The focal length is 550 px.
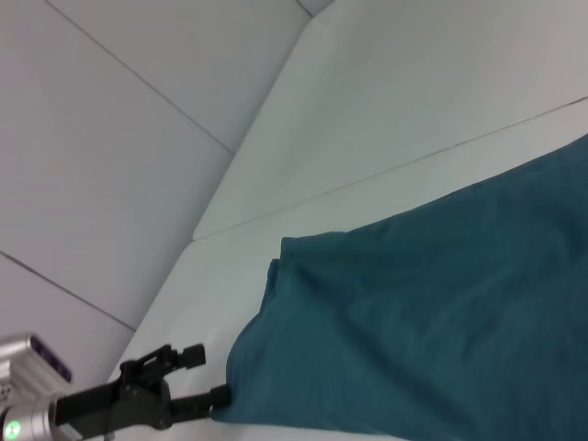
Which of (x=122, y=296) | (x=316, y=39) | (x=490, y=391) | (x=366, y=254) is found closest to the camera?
(x=490, y=391)

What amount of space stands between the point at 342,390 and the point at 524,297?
159 millimetres

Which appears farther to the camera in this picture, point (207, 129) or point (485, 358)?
point (207, 129)

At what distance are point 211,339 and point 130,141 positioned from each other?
17.93 inches

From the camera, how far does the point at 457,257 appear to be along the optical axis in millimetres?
424

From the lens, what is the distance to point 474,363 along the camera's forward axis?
356mm

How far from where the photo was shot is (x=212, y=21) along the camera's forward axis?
3.538 feet

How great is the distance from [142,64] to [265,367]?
67.2cm

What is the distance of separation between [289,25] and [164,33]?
29.2 centimetres

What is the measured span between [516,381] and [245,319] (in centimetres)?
36.6

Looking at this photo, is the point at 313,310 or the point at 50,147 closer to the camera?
the point at 313,310

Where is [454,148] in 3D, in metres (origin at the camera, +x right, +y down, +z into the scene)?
(0.143, -0.069, 0.517)

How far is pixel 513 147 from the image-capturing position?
0.452 meters

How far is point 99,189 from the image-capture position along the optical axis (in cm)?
93.9

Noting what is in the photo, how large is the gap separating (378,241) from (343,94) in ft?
1.223

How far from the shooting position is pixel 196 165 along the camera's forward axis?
3.445 ft

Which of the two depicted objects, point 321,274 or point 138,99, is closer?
point 321,274

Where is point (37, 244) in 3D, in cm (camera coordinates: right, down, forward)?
(-41.0, 3.5, 87.8)

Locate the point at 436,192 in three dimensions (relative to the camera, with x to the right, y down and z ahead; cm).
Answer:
(12.2, -2.7, 49.6)

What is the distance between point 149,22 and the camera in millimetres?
1002

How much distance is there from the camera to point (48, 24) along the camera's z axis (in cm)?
89.8

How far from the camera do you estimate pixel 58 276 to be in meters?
0.891

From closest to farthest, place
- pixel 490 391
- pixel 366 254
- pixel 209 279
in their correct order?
pixel 490 391 → pixel 366 254 → pixel 209 279
